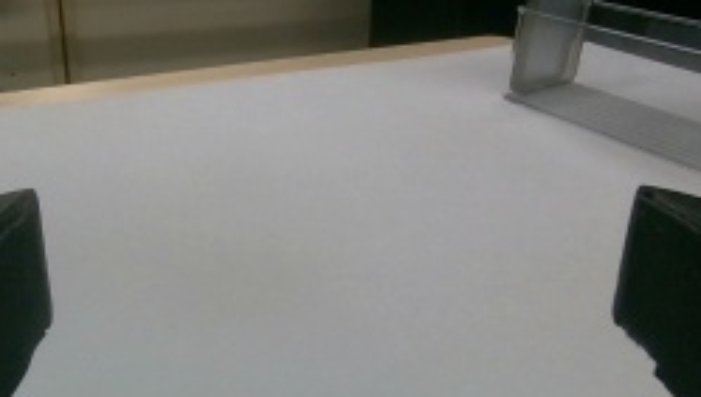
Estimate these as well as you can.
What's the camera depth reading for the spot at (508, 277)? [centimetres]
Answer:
Roughly 29 cm.
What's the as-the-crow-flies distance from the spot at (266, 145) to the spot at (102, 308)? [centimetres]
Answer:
Roughly 18 cm.
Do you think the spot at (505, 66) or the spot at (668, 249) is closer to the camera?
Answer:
The spot at (668, 249).
